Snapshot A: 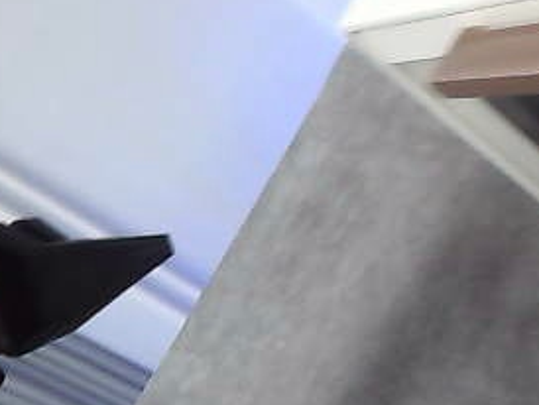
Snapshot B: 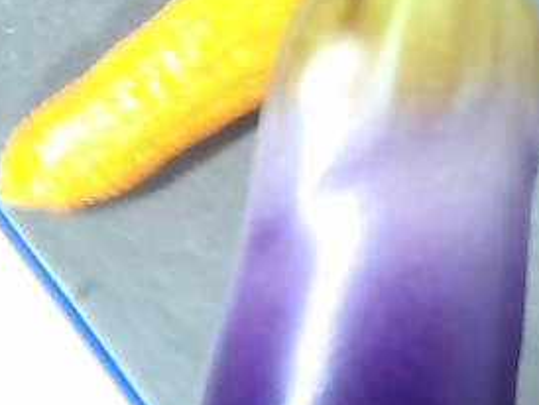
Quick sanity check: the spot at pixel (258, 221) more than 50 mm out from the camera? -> yep
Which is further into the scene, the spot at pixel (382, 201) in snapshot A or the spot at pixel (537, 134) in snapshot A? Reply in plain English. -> Looks like the spot at pixel (382, 201) in snapshot A.
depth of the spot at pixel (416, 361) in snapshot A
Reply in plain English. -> It's roughly 568 mm from the lens.
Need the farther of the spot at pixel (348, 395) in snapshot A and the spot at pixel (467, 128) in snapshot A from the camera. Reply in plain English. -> The spot at pixel (348, 395) in snapshot A is more distant.
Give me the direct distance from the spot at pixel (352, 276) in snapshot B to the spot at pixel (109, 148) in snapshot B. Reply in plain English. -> Just about 236 mm.
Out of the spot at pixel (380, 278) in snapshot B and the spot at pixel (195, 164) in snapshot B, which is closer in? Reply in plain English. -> The spot at pixel (380, 278) in snapshot B, I think.
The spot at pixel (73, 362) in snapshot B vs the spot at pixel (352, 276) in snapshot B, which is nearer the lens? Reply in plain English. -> The spot at pixel (352, 276) in snapshot B is nearer.
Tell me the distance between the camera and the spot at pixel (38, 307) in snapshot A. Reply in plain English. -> I'd say 407 mm.
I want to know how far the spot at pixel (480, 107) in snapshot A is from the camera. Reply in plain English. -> 423 mm, roughly.
